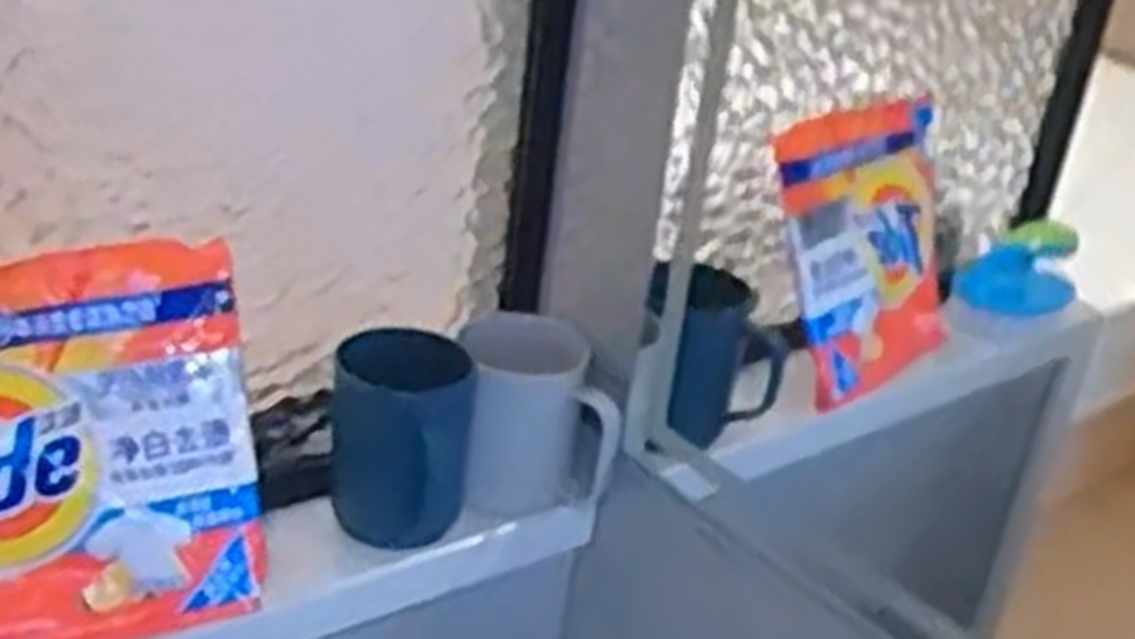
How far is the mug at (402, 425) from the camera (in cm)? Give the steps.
Endpoints: (405, 327), (387, 550)
Physical size ~ 13.9 cm
Size in the image = sqrt((405 - 387)**2 + (550 - 327)**2) = 224 px
Focal length ~ 1450 px
Distance = focal length * physical size / size in the image = 1450 * 13.9 / 224 = 90.0 cm
